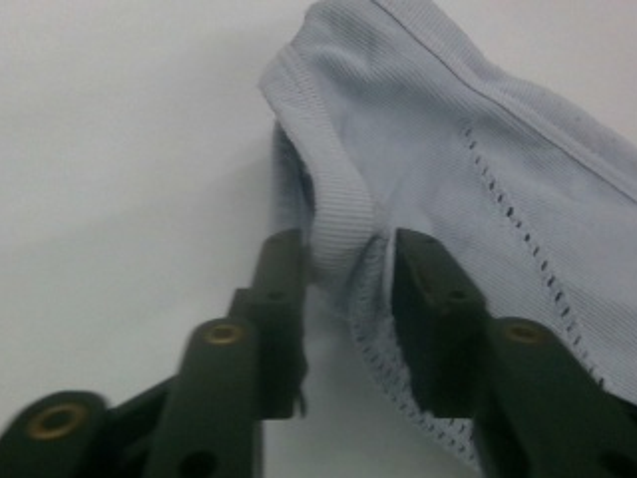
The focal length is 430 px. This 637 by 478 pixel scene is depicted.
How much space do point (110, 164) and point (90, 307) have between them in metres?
0.053

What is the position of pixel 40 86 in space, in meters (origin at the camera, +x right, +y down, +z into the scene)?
(-0.104, -0.057, 0.158)

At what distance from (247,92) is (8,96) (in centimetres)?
8.8

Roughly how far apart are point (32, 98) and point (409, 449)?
0.186 m

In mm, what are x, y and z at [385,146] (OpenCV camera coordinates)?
(26, -36, 169)

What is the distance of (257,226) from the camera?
0.163m

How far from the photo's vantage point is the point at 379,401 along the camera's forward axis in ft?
0.506

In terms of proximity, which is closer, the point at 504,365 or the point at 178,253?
the point at 504,365

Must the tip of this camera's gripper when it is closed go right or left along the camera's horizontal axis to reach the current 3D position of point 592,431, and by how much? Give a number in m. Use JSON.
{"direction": "right", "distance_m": 0.027}

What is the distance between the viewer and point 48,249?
140mm

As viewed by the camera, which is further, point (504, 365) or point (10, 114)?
point (10, 114)

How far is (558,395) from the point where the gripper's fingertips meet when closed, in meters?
0.062

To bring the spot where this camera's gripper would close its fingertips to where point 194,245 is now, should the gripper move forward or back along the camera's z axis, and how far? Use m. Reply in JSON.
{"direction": "forward", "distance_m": 0.040}

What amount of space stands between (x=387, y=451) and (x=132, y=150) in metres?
0.142

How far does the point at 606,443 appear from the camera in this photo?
0.051m

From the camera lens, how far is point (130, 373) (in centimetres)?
13.5

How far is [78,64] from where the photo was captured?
16.5 centimetres

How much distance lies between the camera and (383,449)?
0.489ft

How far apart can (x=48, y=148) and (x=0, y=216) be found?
29 millimetres

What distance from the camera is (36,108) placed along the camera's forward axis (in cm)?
15.5

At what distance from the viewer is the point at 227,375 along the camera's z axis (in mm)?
62

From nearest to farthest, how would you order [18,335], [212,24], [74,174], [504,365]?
[504,365]
[18,335]
[74,174]
[212,24]

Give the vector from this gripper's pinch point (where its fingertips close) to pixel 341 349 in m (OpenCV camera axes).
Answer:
(0.002, 0.032, 0.043)

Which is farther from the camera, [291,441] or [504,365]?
[291,441]

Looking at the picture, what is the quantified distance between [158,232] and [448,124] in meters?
0.118

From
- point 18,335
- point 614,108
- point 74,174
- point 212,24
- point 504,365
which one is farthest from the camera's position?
point 614,108

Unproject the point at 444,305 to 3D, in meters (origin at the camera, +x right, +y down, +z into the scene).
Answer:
(0.022, 0.012, 0.075)
